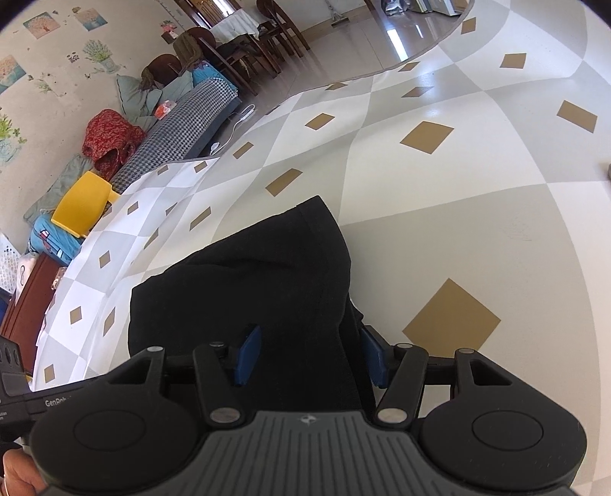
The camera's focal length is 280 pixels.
Prompt: The spot at pixel (117,153) is how far from the camera?
Response: Roughly 43.9 inches

Prompt: What's the distance from my viewpoint to the spot at pixel (161,88)?
Response: Roughly 72.2 inches

Prompt: The spot at pixel (490,159) is how far from the camera?
Response: Roughly 7.2 inches

Prompt: How far is the spot at pixel (290,39) to the spot at pixel (242,313)?
Response: Roughly 117.3 inches

